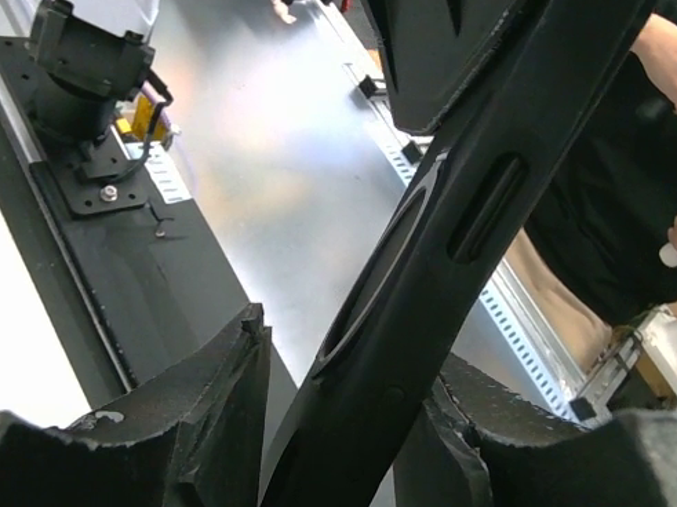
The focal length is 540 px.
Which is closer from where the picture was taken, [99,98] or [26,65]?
[99,98]

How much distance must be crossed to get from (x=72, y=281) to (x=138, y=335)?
63mm

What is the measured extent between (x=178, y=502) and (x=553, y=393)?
0.737m

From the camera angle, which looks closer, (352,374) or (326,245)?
(352,374)

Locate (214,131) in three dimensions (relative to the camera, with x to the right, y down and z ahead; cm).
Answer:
(-13.2, -13.0, 57.2)

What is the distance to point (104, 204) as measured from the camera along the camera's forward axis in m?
0.437

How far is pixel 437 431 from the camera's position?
76 mm

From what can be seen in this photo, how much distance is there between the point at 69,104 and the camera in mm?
408

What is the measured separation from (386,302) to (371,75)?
0.811m

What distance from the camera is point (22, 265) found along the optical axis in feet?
1.255

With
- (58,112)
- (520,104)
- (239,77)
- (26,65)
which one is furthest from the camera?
(239,77)

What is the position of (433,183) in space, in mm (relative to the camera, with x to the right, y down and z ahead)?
(16, -12, 90)

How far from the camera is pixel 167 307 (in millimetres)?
436

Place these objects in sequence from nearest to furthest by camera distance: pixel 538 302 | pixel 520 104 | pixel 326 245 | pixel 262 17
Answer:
pixel 520 104 → pixel 326 245 → pixel 262 17 → pixel 538 302

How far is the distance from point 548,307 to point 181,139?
583mm

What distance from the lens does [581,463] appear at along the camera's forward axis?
41 mm

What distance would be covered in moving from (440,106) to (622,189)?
0.822 m

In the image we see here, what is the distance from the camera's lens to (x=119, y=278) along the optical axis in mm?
423

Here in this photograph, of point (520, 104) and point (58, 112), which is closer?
point (520, 104)

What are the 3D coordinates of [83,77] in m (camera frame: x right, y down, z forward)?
(-0.182, -0.126, 0.381)

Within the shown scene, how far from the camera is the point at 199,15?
65.5cm

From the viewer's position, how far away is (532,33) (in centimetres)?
7.9

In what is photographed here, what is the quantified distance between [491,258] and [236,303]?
1.354ft
